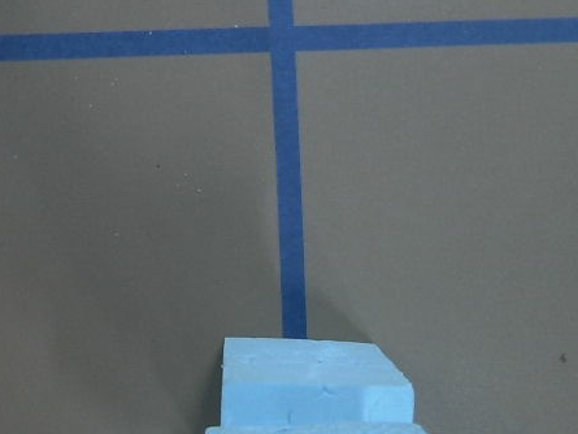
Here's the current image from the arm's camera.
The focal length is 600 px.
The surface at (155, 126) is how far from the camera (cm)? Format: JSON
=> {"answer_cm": 23.7}
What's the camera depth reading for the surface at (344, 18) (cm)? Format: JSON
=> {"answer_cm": 24.2}
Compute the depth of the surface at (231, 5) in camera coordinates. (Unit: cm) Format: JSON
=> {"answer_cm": 23.8}
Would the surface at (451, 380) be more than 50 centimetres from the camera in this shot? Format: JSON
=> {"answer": false}
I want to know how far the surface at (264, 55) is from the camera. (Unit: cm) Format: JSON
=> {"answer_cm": 24.0}
